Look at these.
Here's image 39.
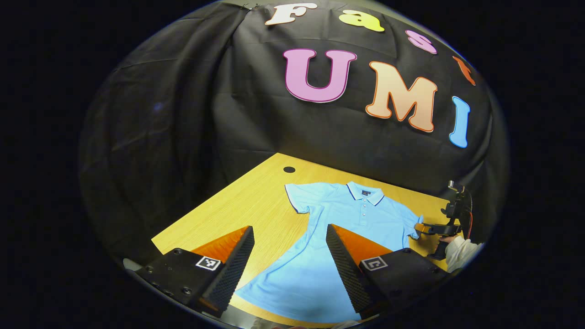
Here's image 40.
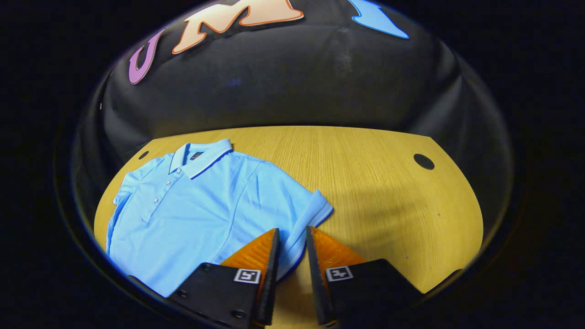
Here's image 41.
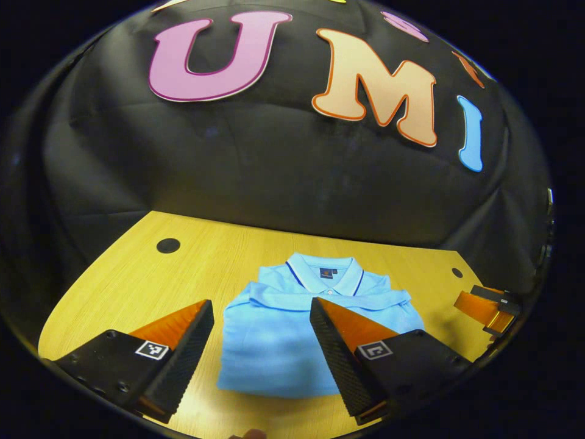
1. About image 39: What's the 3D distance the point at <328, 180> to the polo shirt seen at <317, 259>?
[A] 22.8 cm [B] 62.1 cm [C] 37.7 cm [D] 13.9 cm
C
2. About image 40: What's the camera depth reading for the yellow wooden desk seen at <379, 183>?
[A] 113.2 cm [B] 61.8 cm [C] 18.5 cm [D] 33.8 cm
C
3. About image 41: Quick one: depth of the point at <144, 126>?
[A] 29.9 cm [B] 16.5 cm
A
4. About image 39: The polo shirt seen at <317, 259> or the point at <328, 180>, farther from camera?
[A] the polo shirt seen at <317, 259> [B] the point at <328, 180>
B
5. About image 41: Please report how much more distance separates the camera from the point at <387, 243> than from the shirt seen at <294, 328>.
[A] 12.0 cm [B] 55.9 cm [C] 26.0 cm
C
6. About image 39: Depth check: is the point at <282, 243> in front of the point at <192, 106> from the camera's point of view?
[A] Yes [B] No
A
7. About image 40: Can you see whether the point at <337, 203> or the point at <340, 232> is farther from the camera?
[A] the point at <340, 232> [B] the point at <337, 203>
B
